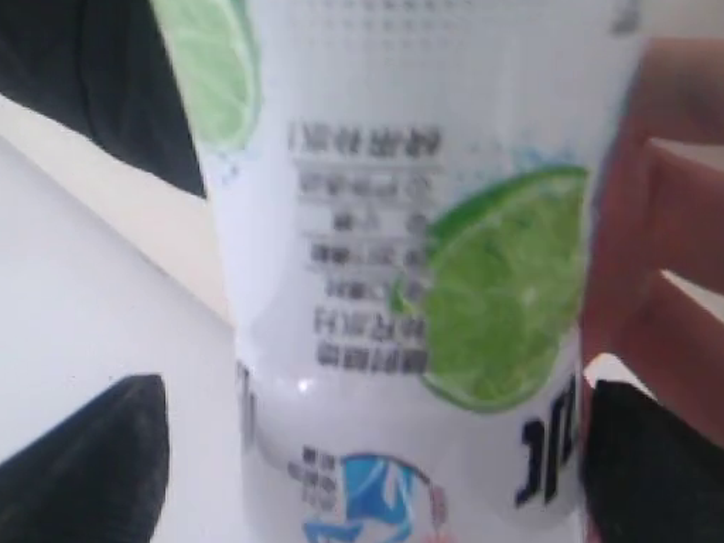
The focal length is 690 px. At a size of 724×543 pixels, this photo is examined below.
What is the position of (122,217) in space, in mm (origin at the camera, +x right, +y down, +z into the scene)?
(-173, -40, 507)

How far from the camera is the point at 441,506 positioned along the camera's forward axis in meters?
0.091

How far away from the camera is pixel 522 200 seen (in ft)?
0.257

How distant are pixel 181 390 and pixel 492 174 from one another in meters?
0.448

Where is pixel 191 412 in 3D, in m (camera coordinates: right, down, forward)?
(-0.116, 0.095, 0.483)

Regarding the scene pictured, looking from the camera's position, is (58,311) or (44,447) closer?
(44,447)

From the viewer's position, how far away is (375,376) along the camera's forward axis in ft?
0.284

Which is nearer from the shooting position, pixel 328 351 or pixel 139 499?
pixel 328 351

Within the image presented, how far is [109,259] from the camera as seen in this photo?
0.541 metres

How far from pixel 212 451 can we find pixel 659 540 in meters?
0.410

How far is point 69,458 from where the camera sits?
0.089 metres

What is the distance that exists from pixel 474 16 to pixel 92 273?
510 mm

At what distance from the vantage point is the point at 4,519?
7.5 centimetres

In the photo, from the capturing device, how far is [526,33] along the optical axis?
71 mm

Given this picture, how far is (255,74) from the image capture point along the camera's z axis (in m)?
0.076

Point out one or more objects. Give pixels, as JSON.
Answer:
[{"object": "lime bottle", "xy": [410, 217]}]

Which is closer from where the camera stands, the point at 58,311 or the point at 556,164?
the point at 556,164

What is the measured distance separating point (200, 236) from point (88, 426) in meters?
0.348
